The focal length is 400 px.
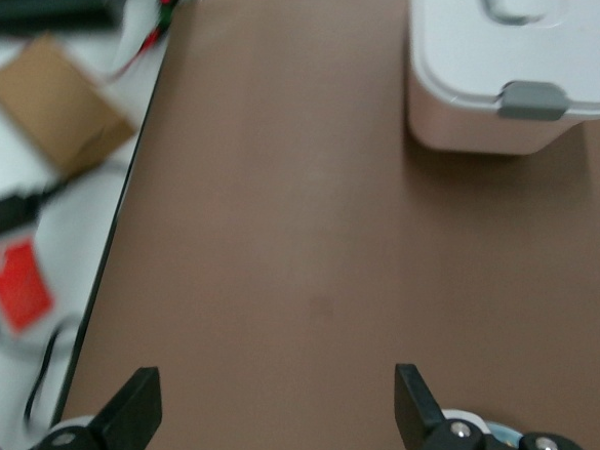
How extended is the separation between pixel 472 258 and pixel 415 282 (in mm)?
81

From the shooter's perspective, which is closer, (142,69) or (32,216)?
(32,216)

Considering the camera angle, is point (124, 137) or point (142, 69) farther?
point (142, 69)

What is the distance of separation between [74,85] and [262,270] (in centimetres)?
35.1

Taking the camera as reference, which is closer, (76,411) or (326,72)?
(76,411)

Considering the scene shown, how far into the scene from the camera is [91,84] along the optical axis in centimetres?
53.2

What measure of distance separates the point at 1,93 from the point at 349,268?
1.673ft

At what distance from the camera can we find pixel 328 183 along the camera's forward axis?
1.788 ft

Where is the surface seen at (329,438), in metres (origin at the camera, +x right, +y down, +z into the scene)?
(0.034, 0.241, 0.447)

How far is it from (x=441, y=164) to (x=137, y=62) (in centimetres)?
48.3

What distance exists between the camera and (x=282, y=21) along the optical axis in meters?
0.64

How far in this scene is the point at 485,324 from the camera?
0.48 m

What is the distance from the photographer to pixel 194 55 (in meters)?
0.62

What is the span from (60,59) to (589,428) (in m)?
0.80

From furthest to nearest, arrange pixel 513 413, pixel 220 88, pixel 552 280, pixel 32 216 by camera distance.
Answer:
pixel 220 88, pixel 32 216, pixel 552 280, pixel 513 413

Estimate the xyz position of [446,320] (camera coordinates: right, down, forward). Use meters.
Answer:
(0.179, 0.116, 0.482)

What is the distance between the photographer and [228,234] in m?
0.53

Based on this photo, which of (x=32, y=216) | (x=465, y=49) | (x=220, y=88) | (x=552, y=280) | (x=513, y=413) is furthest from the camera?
(x=220, y=88)

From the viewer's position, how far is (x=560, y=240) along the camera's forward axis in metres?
0.51

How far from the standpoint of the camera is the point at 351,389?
46.2cm

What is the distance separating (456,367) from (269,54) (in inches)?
20.32

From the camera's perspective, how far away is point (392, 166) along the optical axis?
55.0cm

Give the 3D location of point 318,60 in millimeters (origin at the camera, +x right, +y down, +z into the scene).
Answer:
(28, -254, 611)
